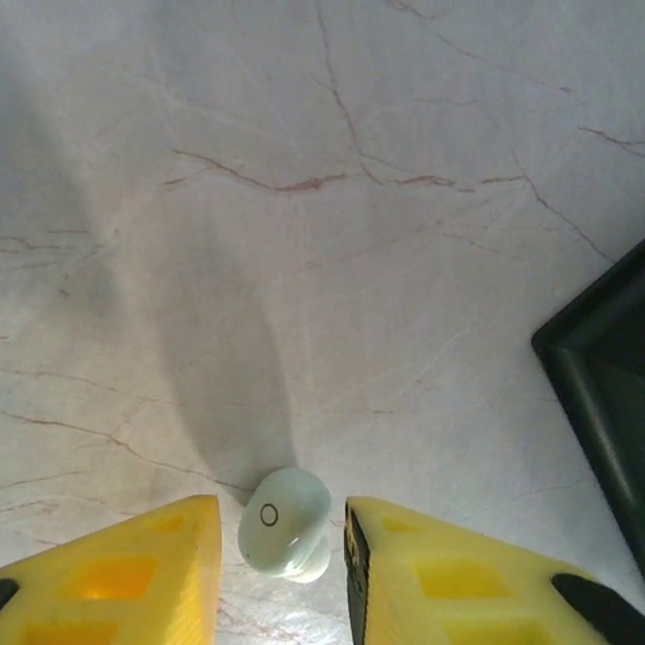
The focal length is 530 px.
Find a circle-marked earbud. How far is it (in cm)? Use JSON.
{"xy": [284, 518], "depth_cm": 9.9}
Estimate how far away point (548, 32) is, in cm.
9.5
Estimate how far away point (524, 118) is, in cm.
10.0
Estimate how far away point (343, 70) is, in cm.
8.5
